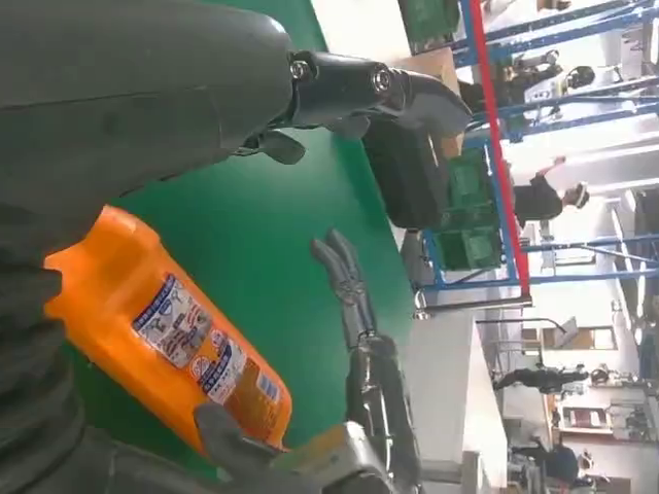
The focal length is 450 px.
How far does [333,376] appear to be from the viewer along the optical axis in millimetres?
597

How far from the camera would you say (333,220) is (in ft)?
2.114

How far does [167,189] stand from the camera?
0.387 metres

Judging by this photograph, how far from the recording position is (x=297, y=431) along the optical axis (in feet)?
1.694

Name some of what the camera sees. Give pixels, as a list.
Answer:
- orange bottle (177, 329)

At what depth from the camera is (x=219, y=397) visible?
341 mm
